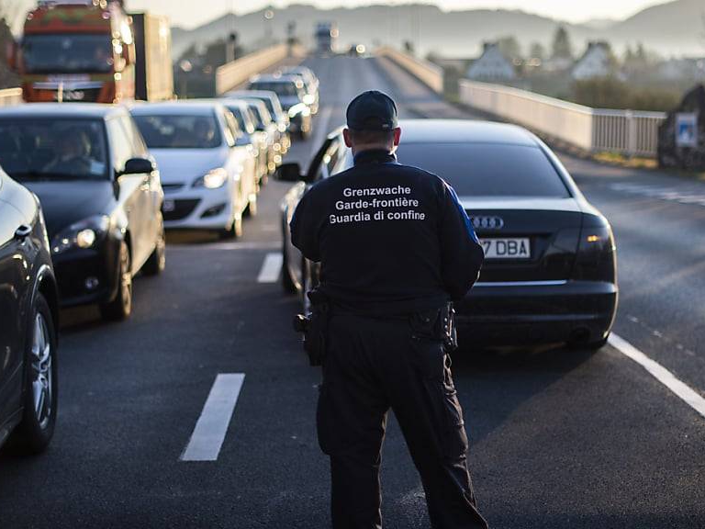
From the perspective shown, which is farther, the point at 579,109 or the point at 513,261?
the point at 579,109

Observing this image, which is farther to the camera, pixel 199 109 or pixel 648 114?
pixel 648 114

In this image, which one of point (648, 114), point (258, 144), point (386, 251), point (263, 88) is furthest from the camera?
point (263, 88)

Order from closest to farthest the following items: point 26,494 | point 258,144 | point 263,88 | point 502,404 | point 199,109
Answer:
point 26,494 < point 502,404 < point 199,109 < point 258,144 < point 263,88

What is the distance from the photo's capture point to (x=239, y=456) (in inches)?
239

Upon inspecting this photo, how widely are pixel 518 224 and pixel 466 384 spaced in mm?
968

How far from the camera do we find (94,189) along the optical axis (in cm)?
1034

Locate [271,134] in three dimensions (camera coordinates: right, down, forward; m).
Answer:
(-1.57, -2.50, 25.61)

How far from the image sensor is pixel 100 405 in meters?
7.24

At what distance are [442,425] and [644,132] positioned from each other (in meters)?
27.5

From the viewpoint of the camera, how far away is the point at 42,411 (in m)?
6.21

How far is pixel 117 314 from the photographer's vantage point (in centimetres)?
1009

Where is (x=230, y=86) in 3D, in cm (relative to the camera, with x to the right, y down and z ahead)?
(-661, -965, 7225)

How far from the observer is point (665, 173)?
27.3 meters

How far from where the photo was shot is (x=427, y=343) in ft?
13.5

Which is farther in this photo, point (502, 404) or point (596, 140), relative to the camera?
point (596, 140)

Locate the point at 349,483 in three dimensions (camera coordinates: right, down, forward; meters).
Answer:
(-0.01, 0.68, 4.12)

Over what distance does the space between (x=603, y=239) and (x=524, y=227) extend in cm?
51

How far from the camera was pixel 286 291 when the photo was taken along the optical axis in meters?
11.5

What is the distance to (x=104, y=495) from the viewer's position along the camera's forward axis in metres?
5.50

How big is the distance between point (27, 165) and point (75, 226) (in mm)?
1380

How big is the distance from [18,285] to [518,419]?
2.59 meters

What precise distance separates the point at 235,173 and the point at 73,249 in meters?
6.78
